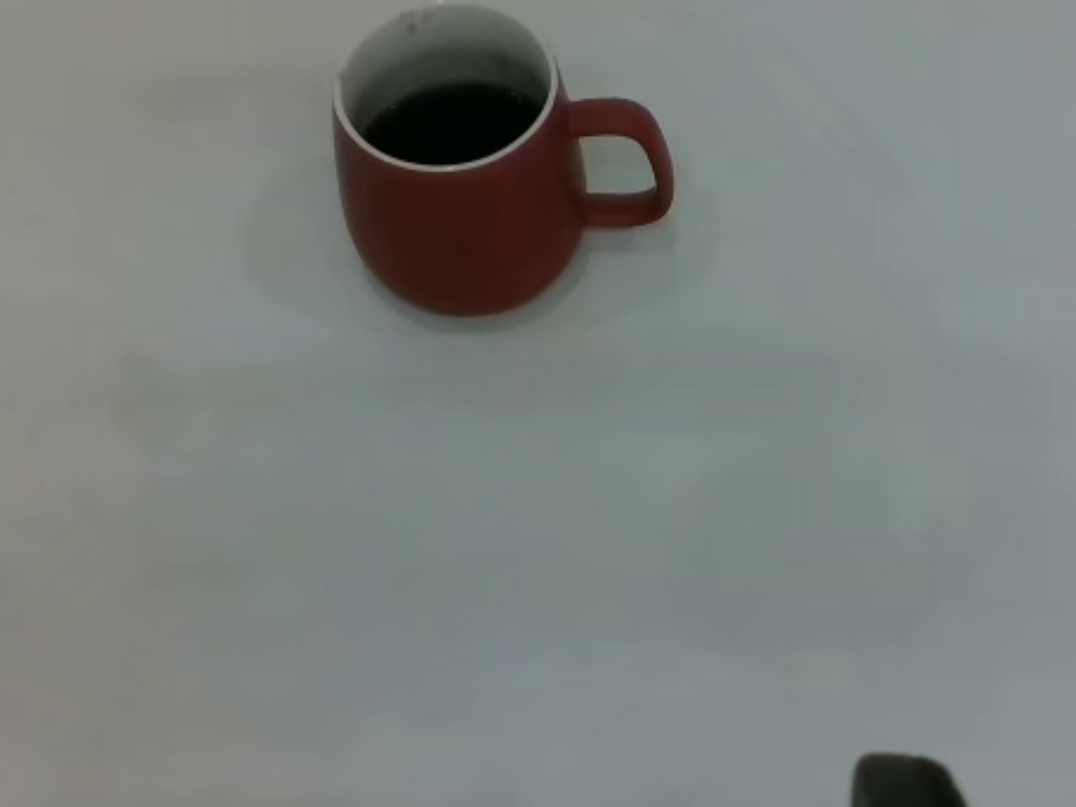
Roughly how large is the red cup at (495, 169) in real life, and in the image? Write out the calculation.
True size: about 11.3 cm
Edge pixels: (399, 17), (561, 273)
Size in the image = sqrt((561 - 399)^2 + (273 - 17)^2) = 303 px
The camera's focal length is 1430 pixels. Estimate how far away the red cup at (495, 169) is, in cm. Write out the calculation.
Depth = focal length * true size / size in the image = 1430 * 11.3 / 303 = 53.3 cm
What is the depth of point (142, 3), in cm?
65.0
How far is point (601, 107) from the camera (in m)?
0.541
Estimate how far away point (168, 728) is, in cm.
48.6
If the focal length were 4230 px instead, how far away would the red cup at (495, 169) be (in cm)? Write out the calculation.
Depth = focal length * true size / size in the image = 4230 * 11.3 / 303 = 157.8 cm
